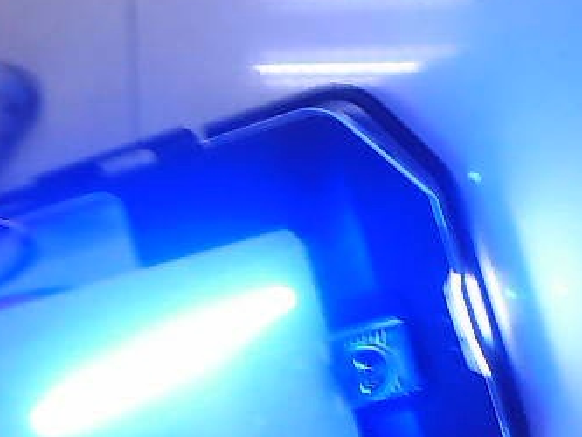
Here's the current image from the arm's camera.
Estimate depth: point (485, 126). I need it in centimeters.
43.7
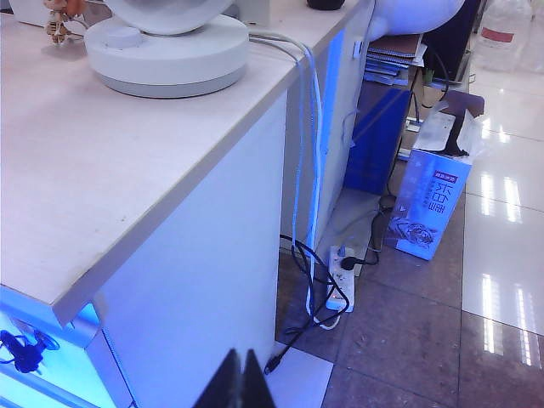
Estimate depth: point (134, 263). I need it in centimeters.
32.6
